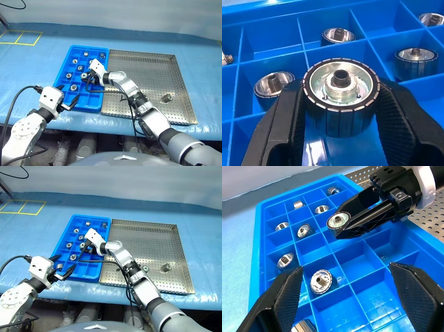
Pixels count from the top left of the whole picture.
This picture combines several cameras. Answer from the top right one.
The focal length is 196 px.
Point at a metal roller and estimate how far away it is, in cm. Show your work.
Pixel: (340, 84)
Endpoints: (341, 58), (341, 137)
Span in pixels = 137 - 58 = 79 px
Actual span: about 3.7 cm
Distance from the camera = focal length * actual span / span in pixels = 196 * 3.7 / 79 = 9.2 cm
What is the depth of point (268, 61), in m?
0.164
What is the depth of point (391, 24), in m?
0.221
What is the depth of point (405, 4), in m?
0.212
